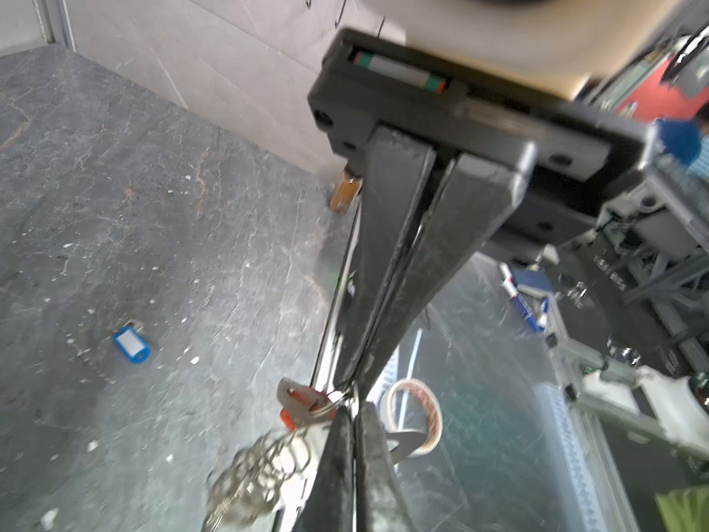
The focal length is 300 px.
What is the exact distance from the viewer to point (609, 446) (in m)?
0.592

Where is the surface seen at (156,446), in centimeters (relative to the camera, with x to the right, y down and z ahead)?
(-20.9, 17.7, 32.3)

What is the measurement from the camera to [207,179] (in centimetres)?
55.9

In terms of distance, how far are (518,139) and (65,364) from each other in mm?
456

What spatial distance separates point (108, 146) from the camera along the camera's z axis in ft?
1.668

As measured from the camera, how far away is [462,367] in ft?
1.803

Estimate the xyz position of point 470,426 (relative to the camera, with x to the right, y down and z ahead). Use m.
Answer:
(0.187, 0.239, 0.487)

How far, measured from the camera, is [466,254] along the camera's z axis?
8.2 cm

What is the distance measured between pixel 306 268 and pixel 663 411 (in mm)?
824

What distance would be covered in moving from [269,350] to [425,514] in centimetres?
28.1

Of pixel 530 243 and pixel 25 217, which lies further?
pixel 25 217

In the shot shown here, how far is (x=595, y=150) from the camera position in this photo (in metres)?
0.081

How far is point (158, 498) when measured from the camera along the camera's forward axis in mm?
303

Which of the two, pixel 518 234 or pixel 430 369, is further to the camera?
pixel 430 369

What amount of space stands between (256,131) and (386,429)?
0.663m

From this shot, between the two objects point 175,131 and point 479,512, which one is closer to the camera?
point 479,512

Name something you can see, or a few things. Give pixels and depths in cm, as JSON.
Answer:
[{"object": "red-tagged key", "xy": [302, 405], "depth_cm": 11.9}]

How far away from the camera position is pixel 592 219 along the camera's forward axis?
9.2 cm
